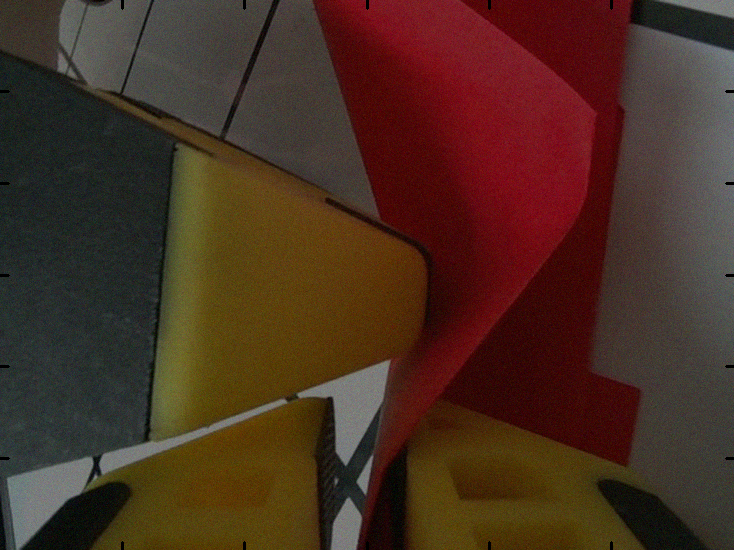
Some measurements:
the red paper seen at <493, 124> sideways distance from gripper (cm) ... 2.1 right
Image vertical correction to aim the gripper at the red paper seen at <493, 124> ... up
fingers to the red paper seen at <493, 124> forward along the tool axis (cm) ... 1.9
